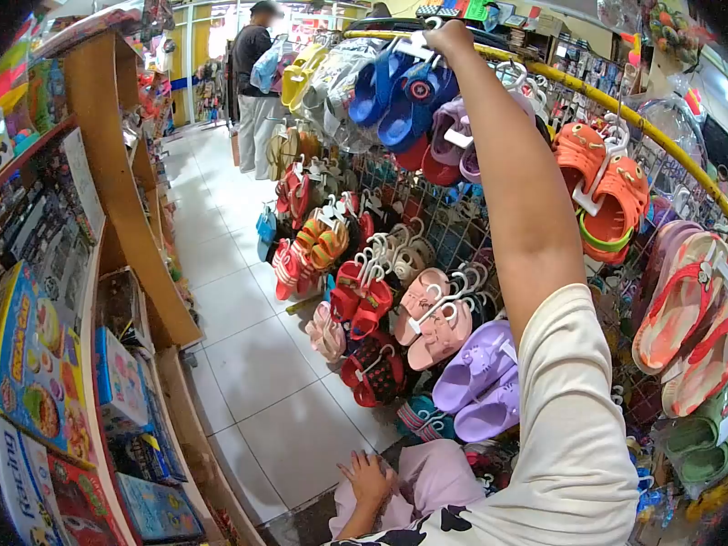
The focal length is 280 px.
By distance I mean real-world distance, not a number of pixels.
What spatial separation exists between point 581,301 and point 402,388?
72.1cm

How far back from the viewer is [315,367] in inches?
45.46

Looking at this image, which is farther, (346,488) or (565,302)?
(346,488)

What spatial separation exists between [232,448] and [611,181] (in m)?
1.280

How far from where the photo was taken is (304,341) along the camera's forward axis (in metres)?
1.246

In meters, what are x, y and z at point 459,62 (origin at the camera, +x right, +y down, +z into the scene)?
(0.097, -0.215, 0.212)

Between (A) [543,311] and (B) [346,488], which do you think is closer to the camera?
(A) [543,311]

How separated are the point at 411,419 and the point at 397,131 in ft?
2.593

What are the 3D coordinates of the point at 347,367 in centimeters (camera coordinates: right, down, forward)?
(-5.6, 32.7, 93.4)

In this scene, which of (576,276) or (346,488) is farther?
(346,488)

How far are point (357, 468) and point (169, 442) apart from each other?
0.422 metres

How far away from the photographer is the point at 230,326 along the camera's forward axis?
1225 millimetres

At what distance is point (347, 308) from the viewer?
725 millimetres

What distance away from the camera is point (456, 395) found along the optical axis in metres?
0.514

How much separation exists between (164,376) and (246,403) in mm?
363

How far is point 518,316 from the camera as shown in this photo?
0.558ft

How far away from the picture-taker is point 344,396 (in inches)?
42.58

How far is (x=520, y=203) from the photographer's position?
17.1cm

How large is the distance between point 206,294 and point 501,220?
5.159ft

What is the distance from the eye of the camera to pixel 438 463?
54.8 centimetres

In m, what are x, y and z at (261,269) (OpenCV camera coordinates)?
(-0.607, -0.023, 1.584)
